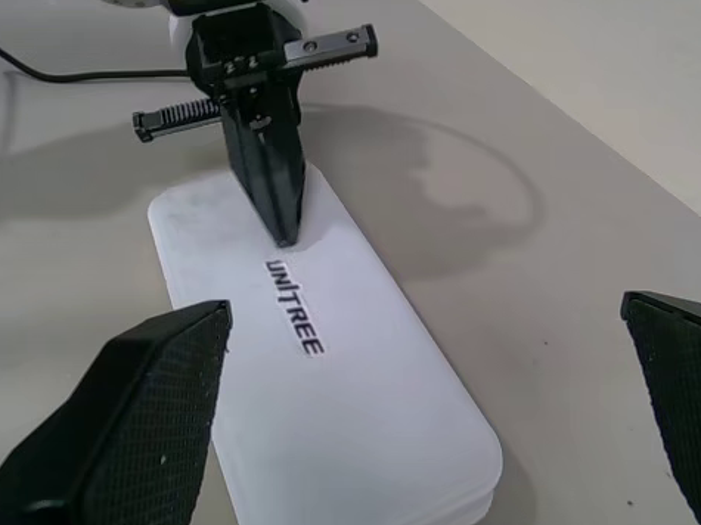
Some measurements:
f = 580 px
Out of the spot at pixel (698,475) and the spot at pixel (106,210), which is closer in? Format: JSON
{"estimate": "spot at pixel (698,475)"}

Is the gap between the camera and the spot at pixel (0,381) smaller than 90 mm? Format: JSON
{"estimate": false}

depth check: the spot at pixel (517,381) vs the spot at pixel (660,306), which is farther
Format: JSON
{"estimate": "spot at pixel (517,381)"}

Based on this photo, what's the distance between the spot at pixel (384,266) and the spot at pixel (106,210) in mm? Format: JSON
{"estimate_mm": 141}

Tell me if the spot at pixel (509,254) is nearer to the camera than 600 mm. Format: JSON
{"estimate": true}

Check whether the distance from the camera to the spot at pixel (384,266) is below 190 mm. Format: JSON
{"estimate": false}

